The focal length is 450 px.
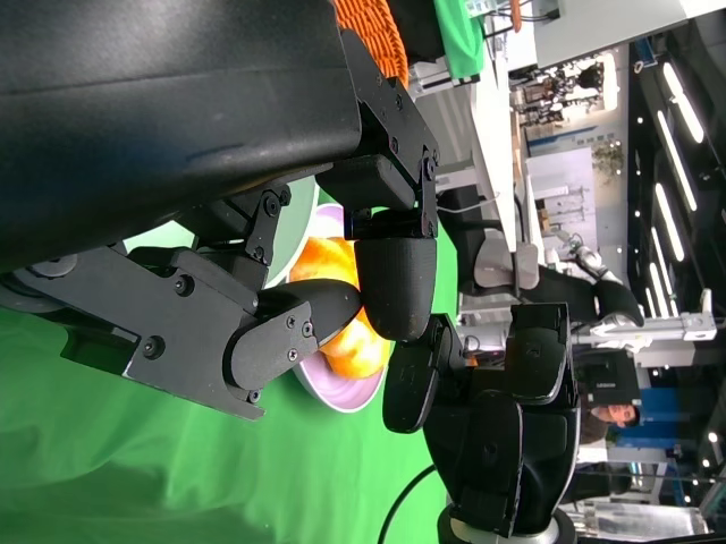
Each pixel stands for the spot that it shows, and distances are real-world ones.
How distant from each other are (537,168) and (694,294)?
2384mm

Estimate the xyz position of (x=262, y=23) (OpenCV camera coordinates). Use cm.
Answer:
(-2.1, -4.8, 8.4)

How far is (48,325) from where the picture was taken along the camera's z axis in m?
0.208

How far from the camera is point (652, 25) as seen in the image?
3.624ft

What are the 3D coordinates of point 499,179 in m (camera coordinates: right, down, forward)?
(0.402, -0.290, 1.384)

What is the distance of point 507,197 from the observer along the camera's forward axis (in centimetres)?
148.4

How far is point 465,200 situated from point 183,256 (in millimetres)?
1761

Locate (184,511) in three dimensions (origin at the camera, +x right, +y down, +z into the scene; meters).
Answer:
(-0.113, 0.145, 0.266)

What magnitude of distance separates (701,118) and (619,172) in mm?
970

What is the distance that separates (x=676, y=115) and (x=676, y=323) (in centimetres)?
397.9

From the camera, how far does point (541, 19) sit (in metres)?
1.314

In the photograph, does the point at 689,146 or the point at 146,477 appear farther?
the point at 689,146

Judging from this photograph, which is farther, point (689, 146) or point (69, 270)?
point (689, 146)

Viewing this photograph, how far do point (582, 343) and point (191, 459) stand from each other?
2783 mm

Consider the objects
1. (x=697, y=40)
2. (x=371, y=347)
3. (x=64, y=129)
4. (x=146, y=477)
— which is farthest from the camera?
(x=697, y=40)

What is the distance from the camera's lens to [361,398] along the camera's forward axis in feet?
1.449

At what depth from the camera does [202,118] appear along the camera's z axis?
0.074 m

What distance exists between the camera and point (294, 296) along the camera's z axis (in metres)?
0.133

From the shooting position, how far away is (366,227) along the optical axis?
0.175m

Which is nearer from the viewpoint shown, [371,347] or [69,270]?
[69,270]

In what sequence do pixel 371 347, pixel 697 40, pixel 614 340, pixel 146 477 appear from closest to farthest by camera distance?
pixel 146 477
pixel 371 347
pixel 614 340
pixel 697 40

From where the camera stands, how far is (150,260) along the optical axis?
0.104 metres

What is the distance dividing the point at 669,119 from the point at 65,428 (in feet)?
21.019
